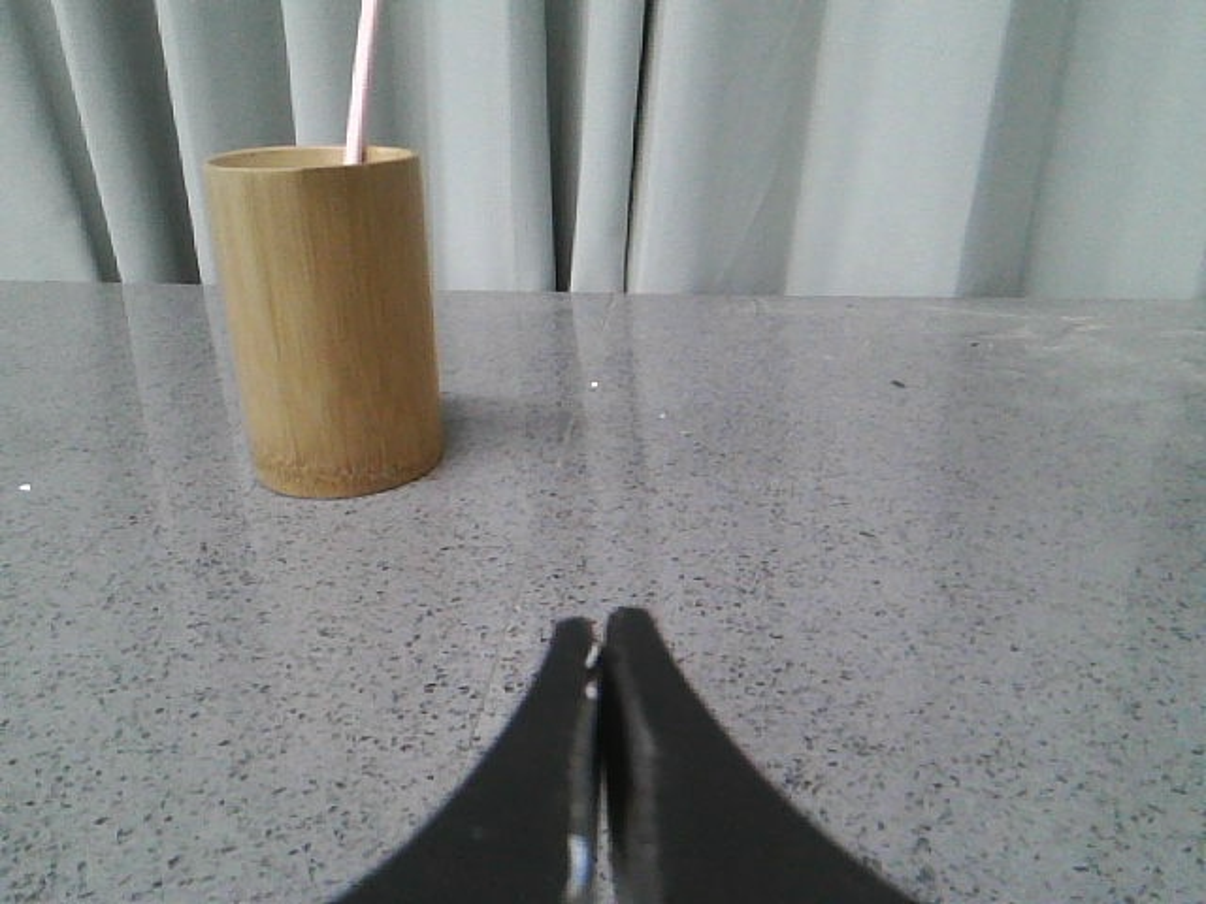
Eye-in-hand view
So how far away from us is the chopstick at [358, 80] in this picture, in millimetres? 382
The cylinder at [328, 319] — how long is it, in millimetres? 147
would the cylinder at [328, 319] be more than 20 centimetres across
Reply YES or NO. NO
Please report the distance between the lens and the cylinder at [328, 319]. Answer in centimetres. 34.0
